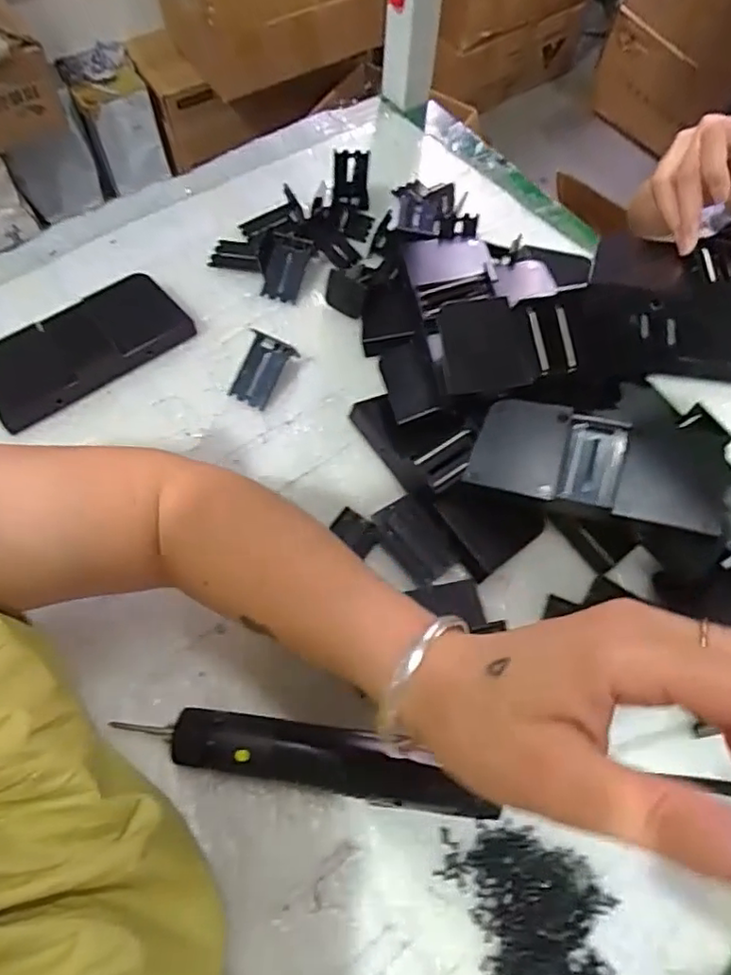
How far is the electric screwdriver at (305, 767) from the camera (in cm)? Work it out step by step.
Edge pixels: (108, 726), (482, 799)
Physical span across the view ≈ 22.7 cm
Span in pixels = √((482 − 108)² + (799 − 726)²) = 381 px
Focal length ≈ 620 px
Distance = focal length × physical span ÷ span in pixels = 620 × 22.7 ÷ 381 = 36.9 cm
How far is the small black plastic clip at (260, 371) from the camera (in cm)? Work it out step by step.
Edge pixels: (279, 339), (246, 405)
Physical span across the view ≈ 5.9 cm
Span in pixels = √((279 − 246)² + (405 − 339)²) = 74 px
Distance = focal length × physical span ÷ span in pixels = 620 × 5.9 ÷ 74 = 49.4 cm
